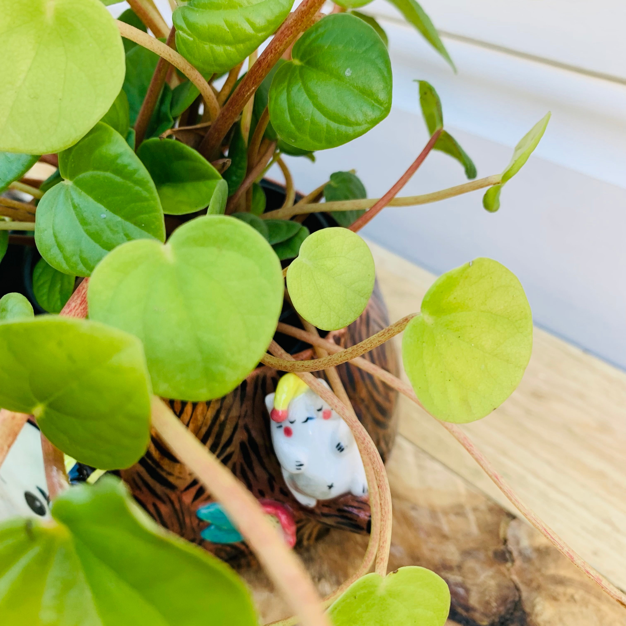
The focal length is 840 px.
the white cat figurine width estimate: 0.8 inches
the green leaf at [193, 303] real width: 1.3 inches
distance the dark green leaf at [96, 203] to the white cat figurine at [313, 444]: 3.2 inches
